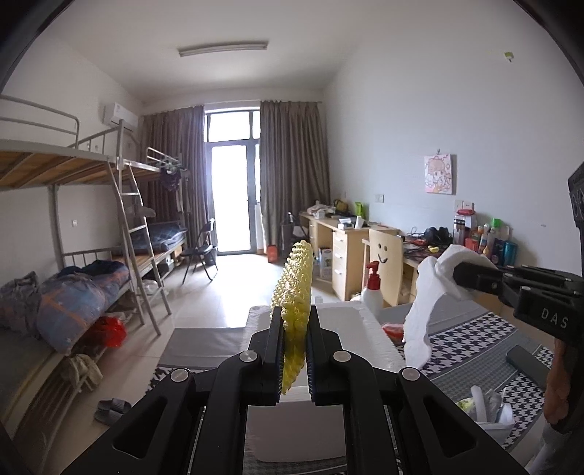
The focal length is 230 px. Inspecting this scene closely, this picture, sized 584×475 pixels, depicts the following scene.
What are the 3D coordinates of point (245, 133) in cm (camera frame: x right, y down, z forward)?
(-85.8, -214.7, 354.1)

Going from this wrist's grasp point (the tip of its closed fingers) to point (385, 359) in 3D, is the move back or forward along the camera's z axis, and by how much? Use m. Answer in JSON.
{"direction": "forward", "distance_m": 0.078}

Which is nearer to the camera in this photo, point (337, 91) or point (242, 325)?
point (242, 325)

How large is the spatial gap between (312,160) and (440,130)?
8.772 feet

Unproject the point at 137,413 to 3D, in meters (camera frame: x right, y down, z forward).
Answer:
(-0.050, 0.050, 0.045)

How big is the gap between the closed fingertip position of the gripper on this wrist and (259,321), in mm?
180

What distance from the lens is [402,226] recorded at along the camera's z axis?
1944 millimetres

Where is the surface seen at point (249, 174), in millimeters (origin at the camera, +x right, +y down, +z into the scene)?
(-779, -1400, 3720)

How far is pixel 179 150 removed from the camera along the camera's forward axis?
318.4cm

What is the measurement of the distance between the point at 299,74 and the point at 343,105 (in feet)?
3.238

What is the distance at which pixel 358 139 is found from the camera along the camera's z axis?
255.9 cm

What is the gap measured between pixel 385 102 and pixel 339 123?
4.261 feet

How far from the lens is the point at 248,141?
356.7 centimetres

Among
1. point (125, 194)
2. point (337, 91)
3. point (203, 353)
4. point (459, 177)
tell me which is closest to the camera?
point (203, 353)

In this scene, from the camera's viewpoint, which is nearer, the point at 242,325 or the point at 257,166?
the point at 242,325

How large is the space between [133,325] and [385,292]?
2157 mm

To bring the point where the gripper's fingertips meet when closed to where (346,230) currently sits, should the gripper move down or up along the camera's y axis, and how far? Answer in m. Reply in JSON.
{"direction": "up", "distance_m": 0.241}

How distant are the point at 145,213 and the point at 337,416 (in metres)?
2.086

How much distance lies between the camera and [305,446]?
0.619 ft

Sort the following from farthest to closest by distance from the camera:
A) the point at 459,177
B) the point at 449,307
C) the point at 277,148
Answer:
1. the point at 277,148
2. the point at 459,177
3. the point at 449,307

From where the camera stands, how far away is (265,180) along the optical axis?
3637 millimetres

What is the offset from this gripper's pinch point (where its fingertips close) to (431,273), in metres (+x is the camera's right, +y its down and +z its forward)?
(0.112, -0.020, 0.027)

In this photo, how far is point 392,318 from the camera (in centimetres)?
55.5

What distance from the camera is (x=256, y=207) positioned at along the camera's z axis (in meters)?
3.880

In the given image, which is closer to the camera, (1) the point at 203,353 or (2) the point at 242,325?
(1) the point at 203,353

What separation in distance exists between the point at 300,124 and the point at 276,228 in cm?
192.7

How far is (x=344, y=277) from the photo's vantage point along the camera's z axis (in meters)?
2.064
